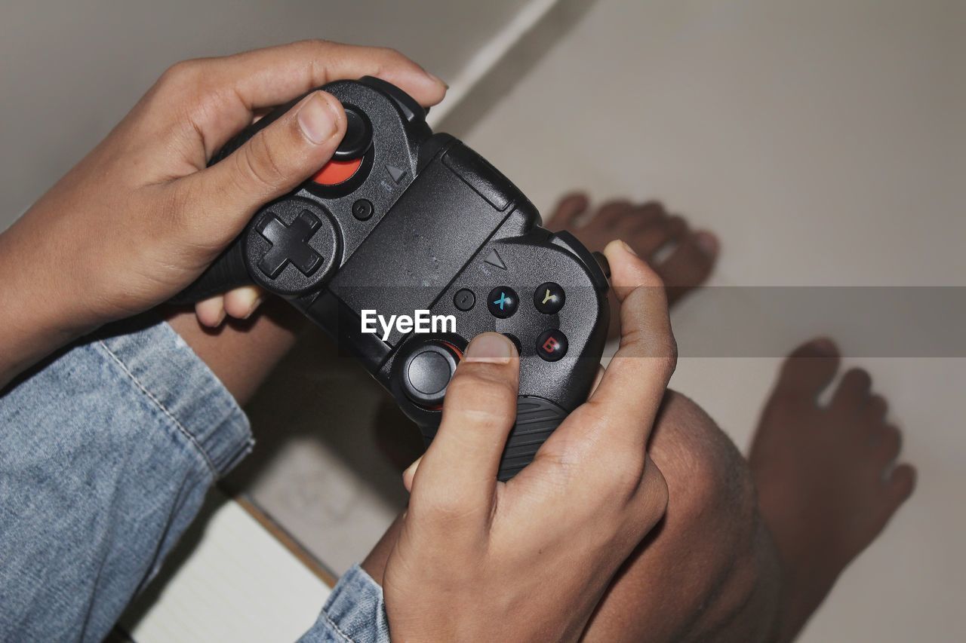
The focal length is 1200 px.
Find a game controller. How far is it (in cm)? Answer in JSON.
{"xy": [424, 261], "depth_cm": 40.4}
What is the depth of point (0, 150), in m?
0.462
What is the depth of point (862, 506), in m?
0.593
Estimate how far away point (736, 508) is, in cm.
48.6
